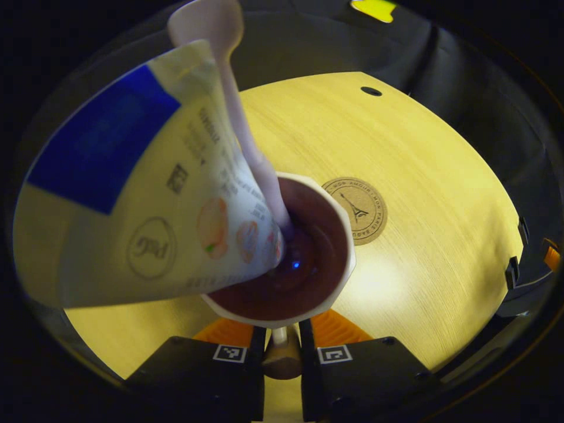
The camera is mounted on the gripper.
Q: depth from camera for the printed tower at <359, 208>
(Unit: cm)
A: 21.6 centimetres.
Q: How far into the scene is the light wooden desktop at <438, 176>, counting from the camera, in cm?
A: 23.5 centimetres.
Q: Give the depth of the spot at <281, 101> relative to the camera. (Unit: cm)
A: 29.4 centimetres.
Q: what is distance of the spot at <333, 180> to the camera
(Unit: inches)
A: 9.1 inches.
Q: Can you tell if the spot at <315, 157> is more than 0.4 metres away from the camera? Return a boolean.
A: False
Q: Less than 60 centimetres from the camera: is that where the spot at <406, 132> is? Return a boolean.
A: True
